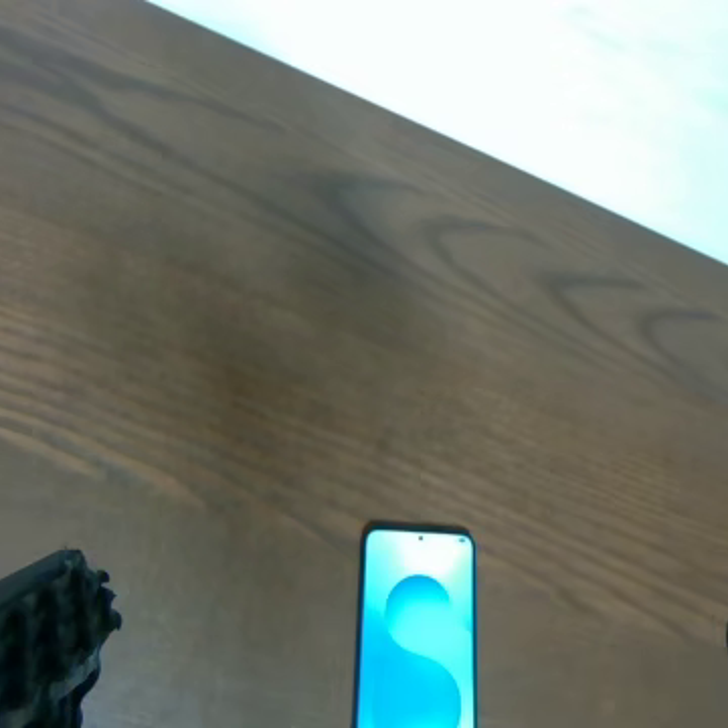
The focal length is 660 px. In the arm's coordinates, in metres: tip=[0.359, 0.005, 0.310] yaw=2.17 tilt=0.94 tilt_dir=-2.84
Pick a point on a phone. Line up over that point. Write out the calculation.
Phone: pixel (419, 648)
Going straight down, the gripper lands at: (215, 643)
Error right in the image ~ 0.118 m
Error up in the image ~ -0.002 m
Image right, in the arm's axes = (cos(yaw), sin(yaw)) = (cos(2.17), sin(2.17)) = (-0.564, 0.826)
Image up, in the arm's axes = (-sin(yaw), cos(yaw)) = (-0.826, -0.564)
Move = error right * image right + error up * image up = 0.118 * (-0.564, 0.826) + (-0.002) * (-0.826, -0.564) = (-0.065, 0.099) m
New position = tip + move = (0.359, 0.005) + (-0.065, 0.099) = (0.294, 0.104) m
Length of the move = sqrt((-0.065)**2 + 0.099**2) = 0.118 m
Lined up to begin with (within 0.02 m)? 0.118 >= 0.02, so no
